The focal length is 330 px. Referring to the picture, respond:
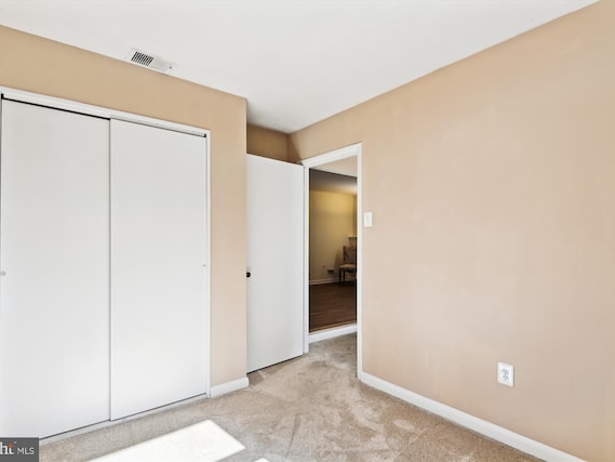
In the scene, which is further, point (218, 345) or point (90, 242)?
point (218, 345)

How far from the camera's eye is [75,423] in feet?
6.87

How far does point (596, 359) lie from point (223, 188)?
2614 millimetres

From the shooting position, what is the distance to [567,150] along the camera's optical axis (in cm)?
175

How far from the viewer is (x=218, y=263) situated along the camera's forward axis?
8.87 feet

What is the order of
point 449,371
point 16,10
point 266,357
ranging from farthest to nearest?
point 266,357 → point 449,371 → point 16,10

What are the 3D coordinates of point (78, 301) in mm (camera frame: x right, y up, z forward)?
(-1463, -449, 2115)

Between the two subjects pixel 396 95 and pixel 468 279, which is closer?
pixel 468 279

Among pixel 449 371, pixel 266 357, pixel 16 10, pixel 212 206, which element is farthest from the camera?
pixel 266 357

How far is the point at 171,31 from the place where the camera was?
193 cm

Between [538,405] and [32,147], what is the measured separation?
3302 millimetres

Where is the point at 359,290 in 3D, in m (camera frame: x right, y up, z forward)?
(0.47, -0.54, 2.96)

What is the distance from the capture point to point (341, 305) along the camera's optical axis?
5522 mm

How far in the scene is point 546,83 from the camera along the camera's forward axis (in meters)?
1.82

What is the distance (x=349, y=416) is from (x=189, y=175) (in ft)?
6.97

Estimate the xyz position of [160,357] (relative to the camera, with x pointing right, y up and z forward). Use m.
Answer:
(-1.08, -0.93, 2.42)

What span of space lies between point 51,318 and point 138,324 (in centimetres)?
50

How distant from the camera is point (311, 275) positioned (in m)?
7.96

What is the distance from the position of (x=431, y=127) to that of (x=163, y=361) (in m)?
2.61

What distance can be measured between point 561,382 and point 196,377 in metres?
2.40

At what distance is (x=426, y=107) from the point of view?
7.93ft

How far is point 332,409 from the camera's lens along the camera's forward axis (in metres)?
2.39

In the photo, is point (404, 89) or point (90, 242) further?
point (404, 89)
